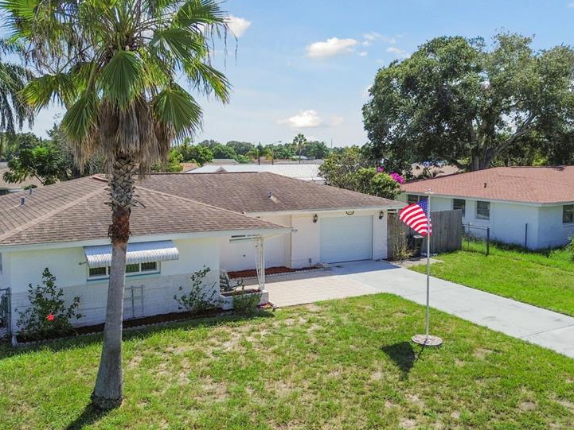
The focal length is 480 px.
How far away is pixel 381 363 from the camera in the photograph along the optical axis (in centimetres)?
922

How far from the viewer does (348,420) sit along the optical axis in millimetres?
7303

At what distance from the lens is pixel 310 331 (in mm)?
11052

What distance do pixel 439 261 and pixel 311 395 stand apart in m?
12.2

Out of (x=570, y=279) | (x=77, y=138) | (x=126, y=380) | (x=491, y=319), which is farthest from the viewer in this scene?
(x=570, y=279)

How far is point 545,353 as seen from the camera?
9762mm

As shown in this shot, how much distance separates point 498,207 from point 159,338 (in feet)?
58.0

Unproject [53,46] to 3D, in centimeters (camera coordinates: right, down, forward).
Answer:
(-348, -252, 708)

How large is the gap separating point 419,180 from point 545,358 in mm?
22349

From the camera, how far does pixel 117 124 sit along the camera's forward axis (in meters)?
7.32

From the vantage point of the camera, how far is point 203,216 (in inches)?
519

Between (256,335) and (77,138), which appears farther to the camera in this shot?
(256,335)

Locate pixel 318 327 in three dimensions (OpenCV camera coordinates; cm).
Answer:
(73, 262, 1136)

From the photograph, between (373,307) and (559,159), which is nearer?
(373,307)

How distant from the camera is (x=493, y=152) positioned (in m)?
36.1

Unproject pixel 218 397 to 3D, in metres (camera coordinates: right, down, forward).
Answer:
(-1.12, 2.99, 7.99)

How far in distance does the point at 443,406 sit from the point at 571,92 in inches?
1269

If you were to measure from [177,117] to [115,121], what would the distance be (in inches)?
37.2

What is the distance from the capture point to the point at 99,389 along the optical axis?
7603 mm

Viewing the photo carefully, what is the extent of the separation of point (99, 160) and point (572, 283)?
14.6 m

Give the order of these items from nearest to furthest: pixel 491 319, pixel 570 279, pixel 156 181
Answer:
pixel 491 319
pixel 570 279
pixel 156 181

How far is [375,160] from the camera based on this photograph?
35.9 m
